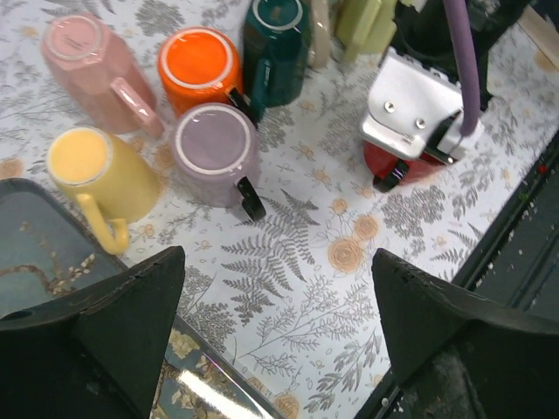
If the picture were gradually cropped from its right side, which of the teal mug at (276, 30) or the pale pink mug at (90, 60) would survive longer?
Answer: The pale pink mug.
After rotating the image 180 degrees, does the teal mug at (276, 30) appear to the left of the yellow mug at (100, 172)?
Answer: Yes.
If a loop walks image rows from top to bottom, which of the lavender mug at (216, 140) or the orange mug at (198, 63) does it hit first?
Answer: The orange mug.
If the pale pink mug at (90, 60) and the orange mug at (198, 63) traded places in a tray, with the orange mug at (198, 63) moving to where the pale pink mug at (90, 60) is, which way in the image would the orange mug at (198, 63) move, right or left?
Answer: Left.
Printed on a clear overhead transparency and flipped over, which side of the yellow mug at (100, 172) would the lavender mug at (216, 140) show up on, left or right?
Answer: Left.
